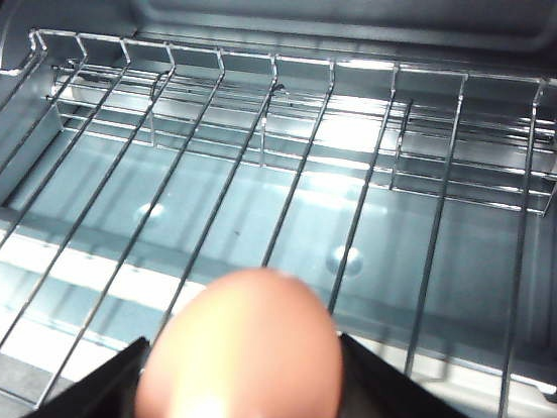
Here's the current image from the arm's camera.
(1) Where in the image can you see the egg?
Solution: 238,383
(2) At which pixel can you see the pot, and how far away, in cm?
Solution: no pot visible
